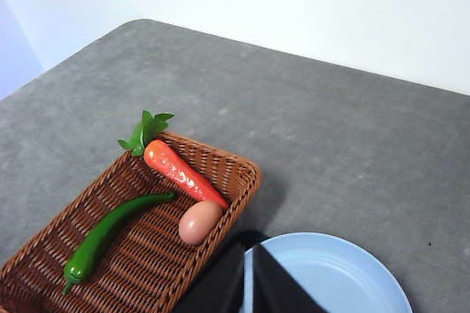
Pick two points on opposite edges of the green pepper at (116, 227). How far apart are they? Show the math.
True size ≈ 14.2 cm
Edge pixels: (64, 276), (152, 194)
Size in pixels = √((152 - 64)² + (276 - 194)²) = 120 px
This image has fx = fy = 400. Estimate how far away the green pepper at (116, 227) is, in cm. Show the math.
Distance from the camera = focal length · true size / size in pixels = 400 · 14.2 / 120 = 47.3 cm
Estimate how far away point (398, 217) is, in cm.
50.0
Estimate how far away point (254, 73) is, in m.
0.767
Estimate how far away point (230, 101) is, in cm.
71.5
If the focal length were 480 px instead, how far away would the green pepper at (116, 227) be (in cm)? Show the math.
Distance from the camera = focal length · true size / size in pixels = 480 · 14.2 / 120 = 56.8 cm
